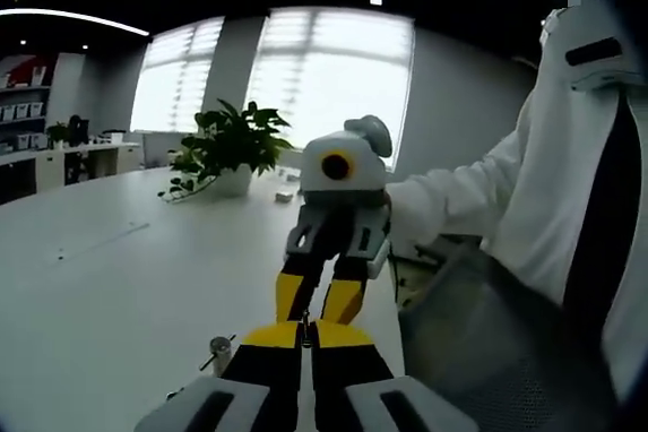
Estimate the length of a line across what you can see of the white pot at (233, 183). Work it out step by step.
True size ≈ 12.9 cm
Edges: (216, 180), (250, 180)
Size in pixels = 250 - 216 = 34 px
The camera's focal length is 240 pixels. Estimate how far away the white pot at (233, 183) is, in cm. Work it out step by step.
Distance from the camera = focal length · true size / size in pixels = 240 · 12.9 / 34 = 91.1 cm
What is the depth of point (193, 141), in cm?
77.6
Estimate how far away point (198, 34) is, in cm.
257.3
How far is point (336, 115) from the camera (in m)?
2.348
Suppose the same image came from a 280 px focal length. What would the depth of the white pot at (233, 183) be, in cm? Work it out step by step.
Distance from the camera = focal length · true size / size in pixels = 280 · 12.9 / 34 = 106.2 cm
